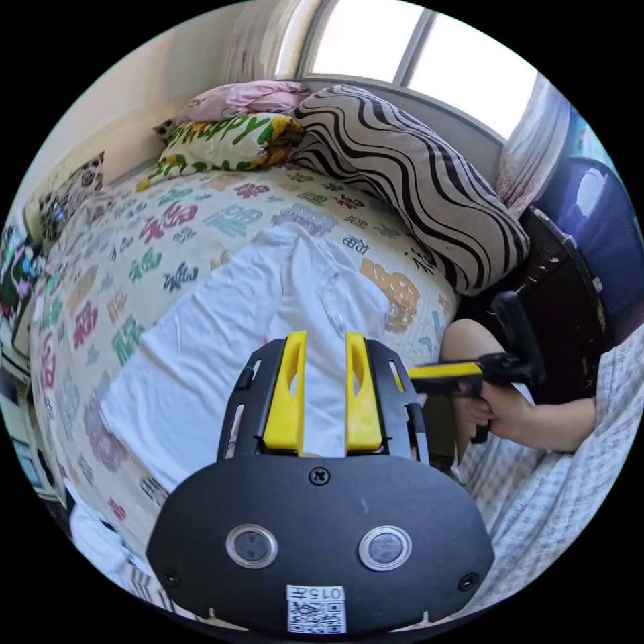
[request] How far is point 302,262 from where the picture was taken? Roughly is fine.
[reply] 0.42 m
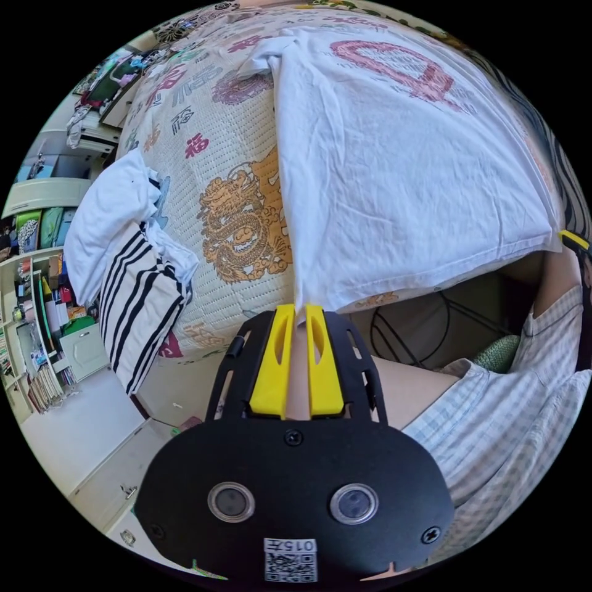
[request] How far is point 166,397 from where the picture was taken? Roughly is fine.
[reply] 1.20 m
